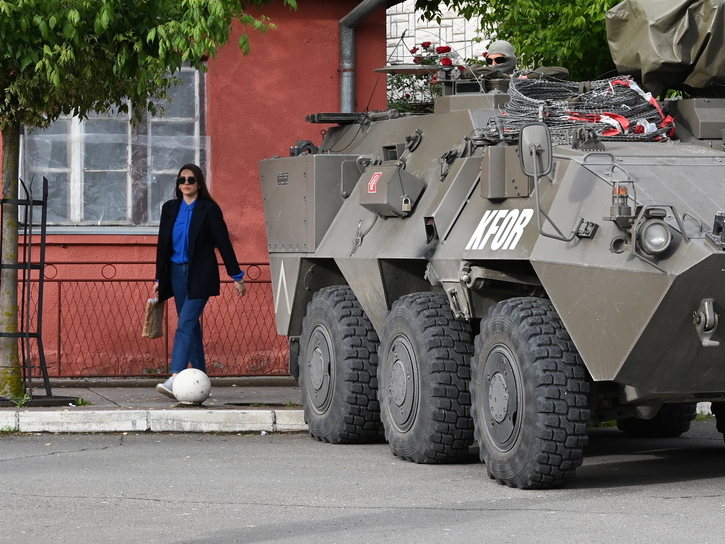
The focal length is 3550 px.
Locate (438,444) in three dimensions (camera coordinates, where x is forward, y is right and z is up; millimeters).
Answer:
(20491, 439, -995)

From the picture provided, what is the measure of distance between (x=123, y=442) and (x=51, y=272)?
26.2 ft

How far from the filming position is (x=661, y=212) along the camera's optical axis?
17.2 meters

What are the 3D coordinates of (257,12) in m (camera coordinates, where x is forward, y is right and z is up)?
(32.35, -0.96, 2.37)

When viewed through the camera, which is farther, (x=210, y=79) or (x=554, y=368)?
(x=210, y=79)

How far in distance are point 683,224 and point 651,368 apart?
730 mm

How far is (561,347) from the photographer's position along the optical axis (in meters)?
18.2

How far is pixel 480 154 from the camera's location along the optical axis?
20886 millimetres

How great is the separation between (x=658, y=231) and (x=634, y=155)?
2123 millimetres

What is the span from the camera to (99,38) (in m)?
24.9

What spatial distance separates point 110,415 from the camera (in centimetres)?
2450

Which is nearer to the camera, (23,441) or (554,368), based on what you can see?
(554,368)

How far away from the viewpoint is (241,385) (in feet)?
98.5

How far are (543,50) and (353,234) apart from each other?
569cm

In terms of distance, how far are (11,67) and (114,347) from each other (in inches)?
271

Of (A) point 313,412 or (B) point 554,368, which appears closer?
(B) point 554,368

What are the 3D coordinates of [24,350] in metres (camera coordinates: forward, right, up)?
(27.23, -2.59, -0.60)

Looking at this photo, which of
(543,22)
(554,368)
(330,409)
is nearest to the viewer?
(554,368)

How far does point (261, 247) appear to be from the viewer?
32.2 m

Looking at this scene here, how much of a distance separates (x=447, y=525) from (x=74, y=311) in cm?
1502

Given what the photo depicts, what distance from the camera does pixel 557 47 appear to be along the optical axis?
28.8 m

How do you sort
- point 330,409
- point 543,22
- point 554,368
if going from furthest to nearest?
point 543,22, point 330,409, point 554,368

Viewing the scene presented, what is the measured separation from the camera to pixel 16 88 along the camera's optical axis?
958 inches
